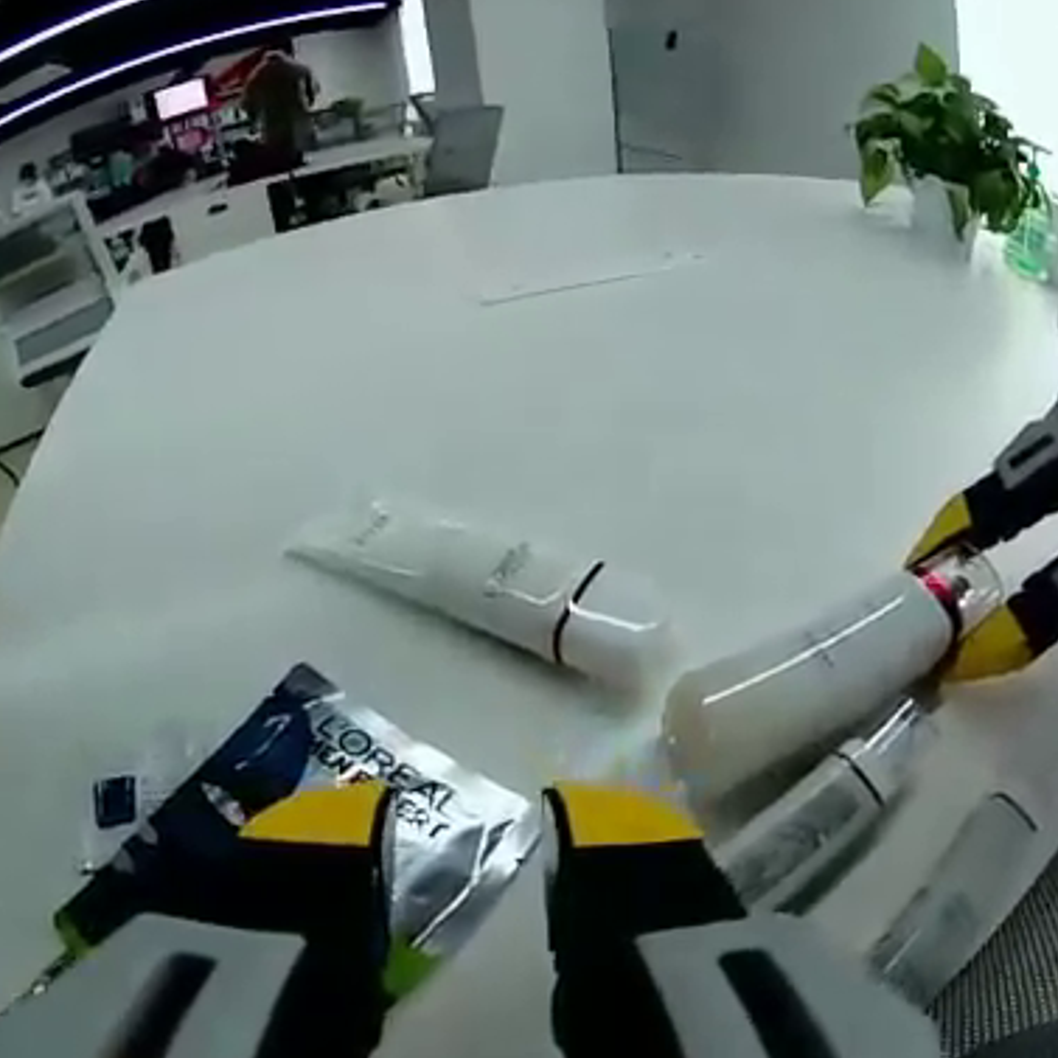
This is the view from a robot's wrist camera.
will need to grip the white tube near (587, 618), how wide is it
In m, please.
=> 0.038
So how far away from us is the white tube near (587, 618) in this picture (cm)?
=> 21.0
